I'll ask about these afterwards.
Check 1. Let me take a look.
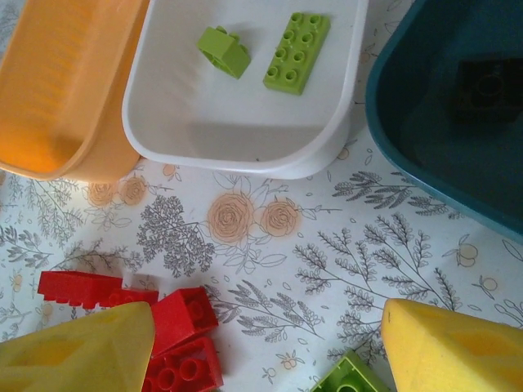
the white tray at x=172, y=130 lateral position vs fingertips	left: 7.5 cm
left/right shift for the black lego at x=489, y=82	right: 12.8 cm
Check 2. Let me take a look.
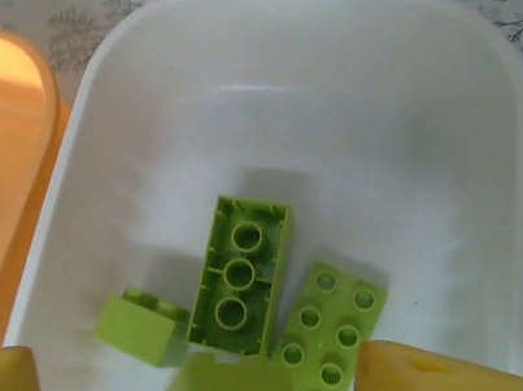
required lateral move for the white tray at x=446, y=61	right
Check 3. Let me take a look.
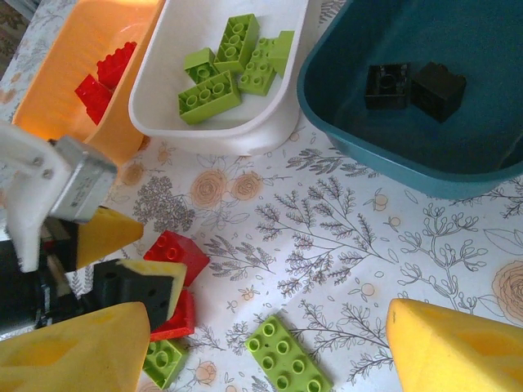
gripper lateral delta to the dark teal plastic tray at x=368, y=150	right: 6.5 cm
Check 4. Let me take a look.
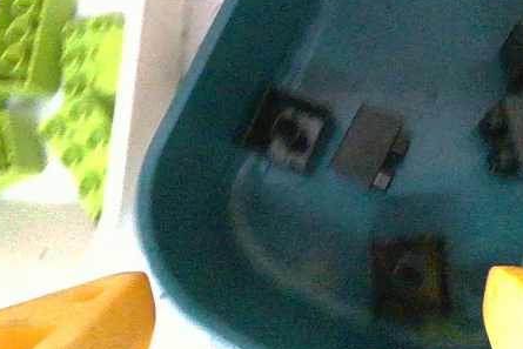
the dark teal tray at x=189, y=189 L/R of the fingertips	left
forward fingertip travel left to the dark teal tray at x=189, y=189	8.4 cm
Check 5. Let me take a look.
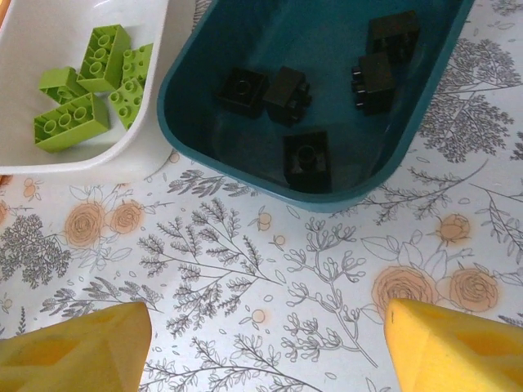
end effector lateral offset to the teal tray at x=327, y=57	right: 5.4 cm
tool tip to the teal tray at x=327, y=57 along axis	22.4 cm
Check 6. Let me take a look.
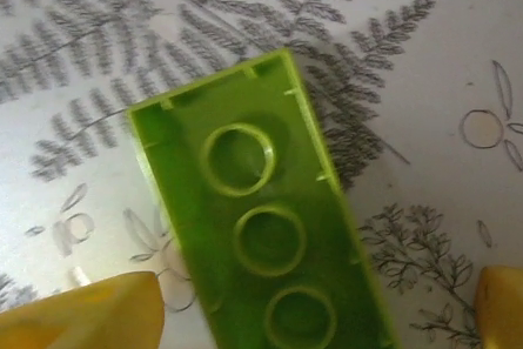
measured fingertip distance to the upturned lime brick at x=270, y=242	1.5 cm
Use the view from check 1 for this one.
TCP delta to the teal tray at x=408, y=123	right: 9.5 cm / up: 2.7 cm / forward: 13.8 cm
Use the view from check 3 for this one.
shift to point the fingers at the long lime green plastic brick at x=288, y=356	right: 1.7 cm / down: 12.9 cm
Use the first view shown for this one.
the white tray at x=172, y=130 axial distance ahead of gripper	19.3 cm
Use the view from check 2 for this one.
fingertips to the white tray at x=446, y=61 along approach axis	12.1 cm
